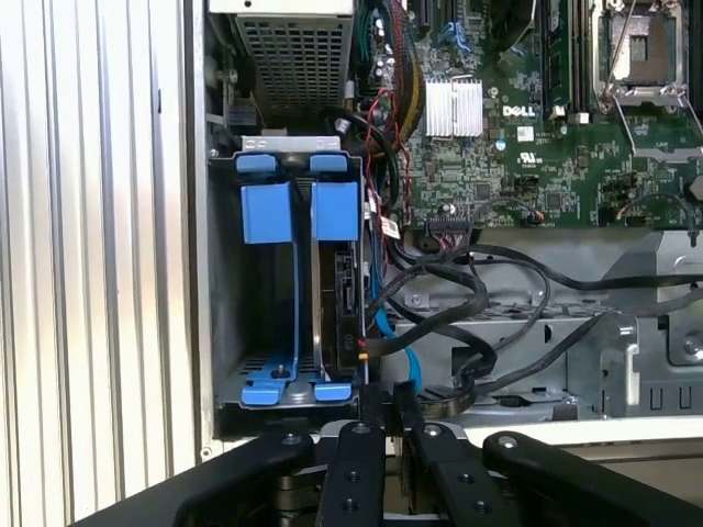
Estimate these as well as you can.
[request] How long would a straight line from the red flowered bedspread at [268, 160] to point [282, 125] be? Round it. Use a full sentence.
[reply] I can't answer that: there isn't a red flowered bedspread in the photo.
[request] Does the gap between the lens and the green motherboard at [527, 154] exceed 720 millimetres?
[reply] No.
